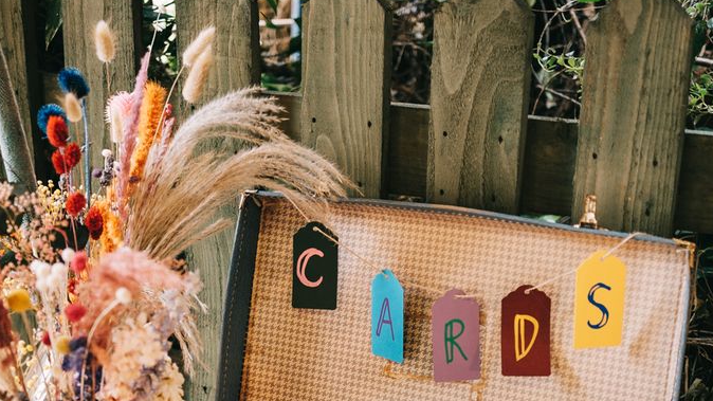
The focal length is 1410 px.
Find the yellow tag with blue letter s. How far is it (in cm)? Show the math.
Location: (599, 302)
Endpoints: (595, 347), (604, 251)
Size in pixels = √((604 − 595)² + (347 − 251)²) = 96 px
True size ≈ 9.4 cm
Distance from the camera = focal length × true size ÷ size in pixels = 1410 × 9.4 ÷ 96 = 138.1 cm
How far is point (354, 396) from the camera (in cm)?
147.3
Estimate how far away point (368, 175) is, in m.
1.543
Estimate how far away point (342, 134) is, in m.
1.538
